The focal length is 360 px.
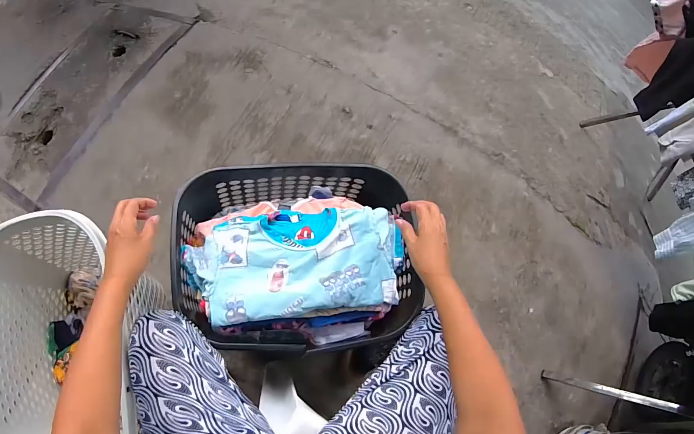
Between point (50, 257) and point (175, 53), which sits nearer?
point (50, 257)

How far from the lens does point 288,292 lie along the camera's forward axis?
0.528m

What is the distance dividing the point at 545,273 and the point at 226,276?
1153 mm

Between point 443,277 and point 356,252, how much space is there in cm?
17.5

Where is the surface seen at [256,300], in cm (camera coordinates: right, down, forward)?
(-13.4, 12.5, 51.6)

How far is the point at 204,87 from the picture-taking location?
1.124m

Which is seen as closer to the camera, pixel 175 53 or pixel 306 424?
pixel 306 424

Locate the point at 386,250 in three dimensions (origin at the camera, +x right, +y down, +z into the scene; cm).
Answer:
(7.1, 5.7, 63.3)

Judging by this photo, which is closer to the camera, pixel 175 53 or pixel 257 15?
pixel 175 53

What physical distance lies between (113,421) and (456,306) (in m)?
0.410

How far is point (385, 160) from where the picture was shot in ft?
3.809

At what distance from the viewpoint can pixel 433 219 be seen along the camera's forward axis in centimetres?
50.8

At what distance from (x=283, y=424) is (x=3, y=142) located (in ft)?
4.546

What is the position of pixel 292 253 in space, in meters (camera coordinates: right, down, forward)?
(-0.086, 0.058, 0.562)

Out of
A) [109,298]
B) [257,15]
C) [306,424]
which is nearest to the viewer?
[109,298]

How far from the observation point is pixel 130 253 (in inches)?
14.61

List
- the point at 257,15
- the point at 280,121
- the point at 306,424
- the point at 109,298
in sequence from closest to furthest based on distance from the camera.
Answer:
the point at 109,298 < the point at 306,424 < the point at 280,121 < the point at 257,15

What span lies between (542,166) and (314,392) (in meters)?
1.266

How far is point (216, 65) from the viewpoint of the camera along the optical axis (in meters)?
1.165

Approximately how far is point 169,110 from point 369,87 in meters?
0.707

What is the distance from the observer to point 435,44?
145.0 centimetres

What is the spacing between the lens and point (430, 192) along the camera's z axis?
1.165m

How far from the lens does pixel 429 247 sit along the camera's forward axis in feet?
1.564
